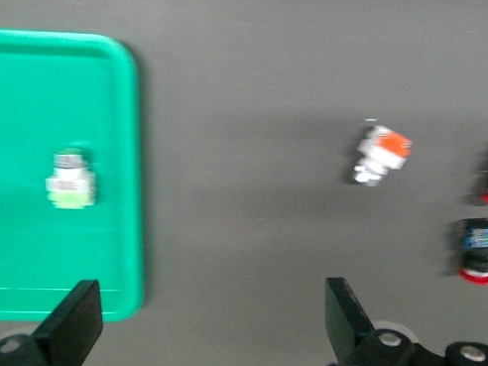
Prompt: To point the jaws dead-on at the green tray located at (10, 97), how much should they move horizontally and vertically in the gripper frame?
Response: 23.3 centimetres left; 10.6 centimetres up

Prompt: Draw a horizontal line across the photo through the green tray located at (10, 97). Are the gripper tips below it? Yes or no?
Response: Yes

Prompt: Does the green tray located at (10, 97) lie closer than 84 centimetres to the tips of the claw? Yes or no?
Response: Yes

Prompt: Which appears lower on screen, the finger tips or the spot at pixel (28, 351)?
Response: The spot at pixel (28, 351)

